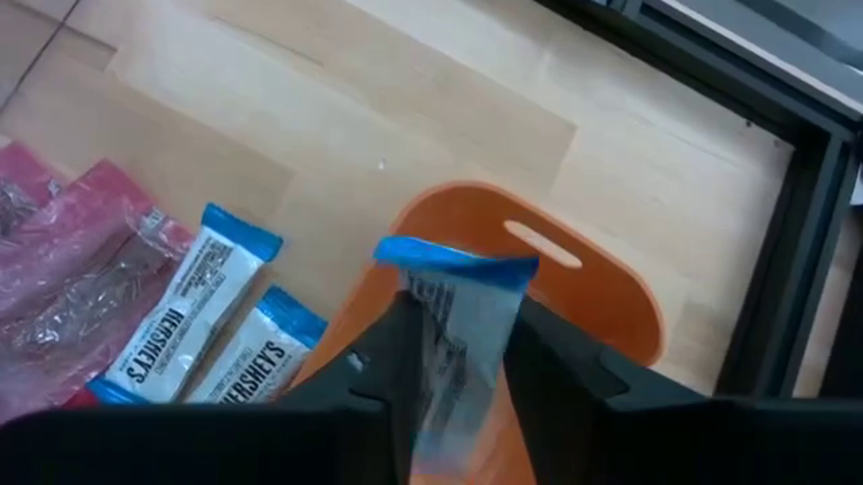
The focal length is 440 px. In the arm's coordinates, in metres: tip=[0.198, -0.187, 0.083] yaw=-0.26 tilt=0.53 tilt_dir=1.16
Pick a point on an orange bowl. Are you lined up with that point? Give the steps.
Orange bowl: pixel (593, 303)
Spot straight below the gripper: (472, 314)
Error right in the picture: about 0.059 m
Error up in the picture: about 0.003 m
Picture right, in the arm's axes = (cos(yaw), sin(yaw)) = (cos(-0.26), sin(-0.26)) = (0.966, -0.257)
Picture up, in the arm's axes = (-sin(yaw), cos(yaw)) = (0.257, 0.966)
Move = error right * picture right + error up * picture up = 0.059 * (0.966, -0.257) + 0.003 * (0.257, 0.966) = (0.058, -0.012) m
New position = tip + move = (0.198, -0.187) + (0.058, -0.012) = (0.256, -0.199) m
Distance to move = sqrt(0.058^2 + (-0.012)^2) = 0.059 m
Lined up (within 0.02 m)? 0.059 >= 0.02, so no
